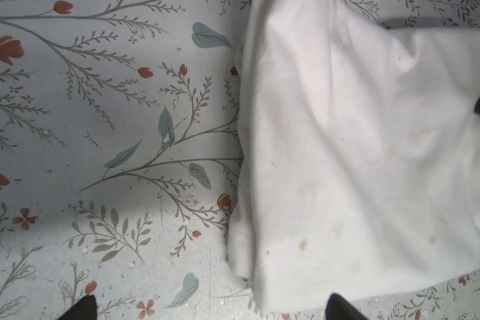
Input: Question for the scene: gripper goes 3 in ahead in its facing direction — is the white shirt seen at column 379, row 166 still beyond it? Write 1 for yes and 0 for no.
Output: 1
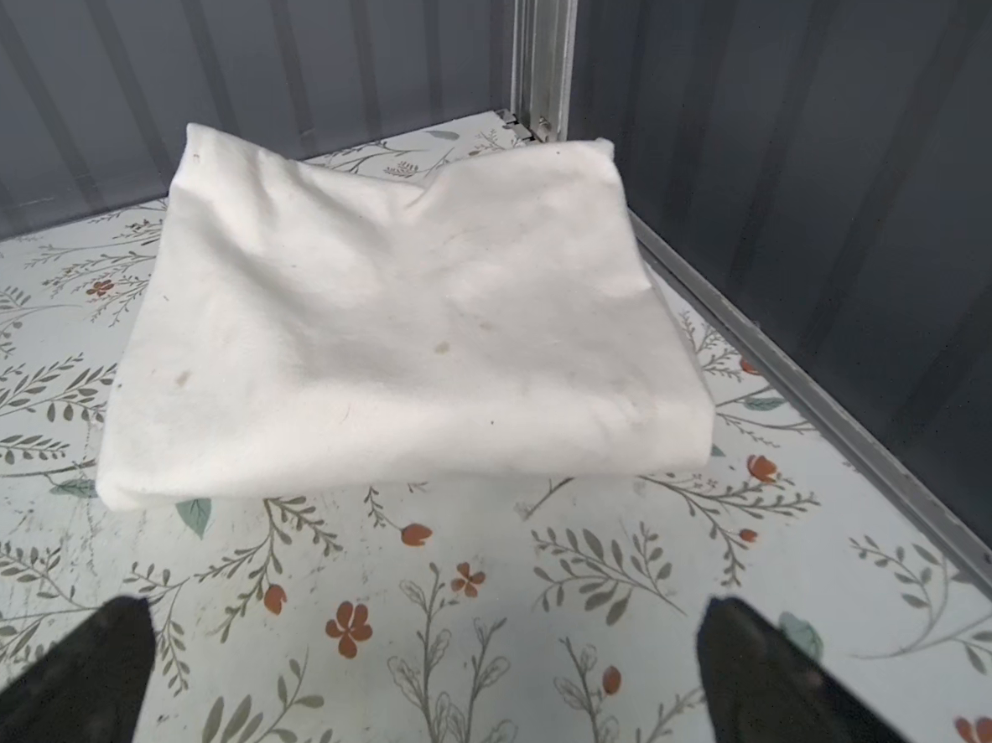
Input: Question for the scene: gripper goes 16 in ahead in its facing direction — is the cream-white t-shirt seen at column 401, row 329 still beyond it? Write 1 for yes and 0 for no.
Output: 0
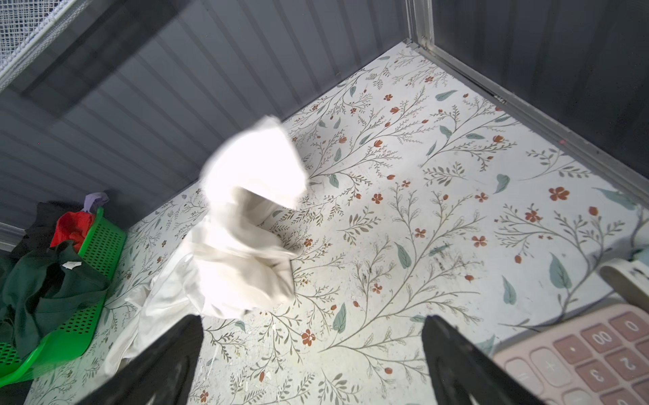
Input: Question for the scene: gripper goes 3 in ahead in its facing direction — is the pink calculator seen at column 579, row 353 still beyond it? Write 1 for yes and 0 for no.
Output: 0
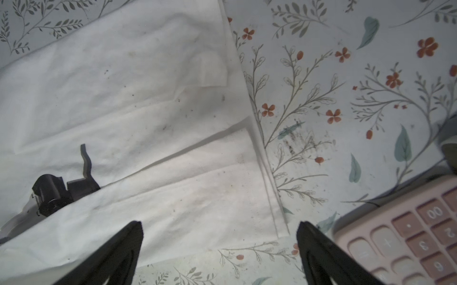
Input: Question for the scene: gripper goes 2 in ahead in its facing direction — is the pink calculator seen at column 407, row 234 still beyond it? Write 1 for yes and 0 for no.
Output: 0
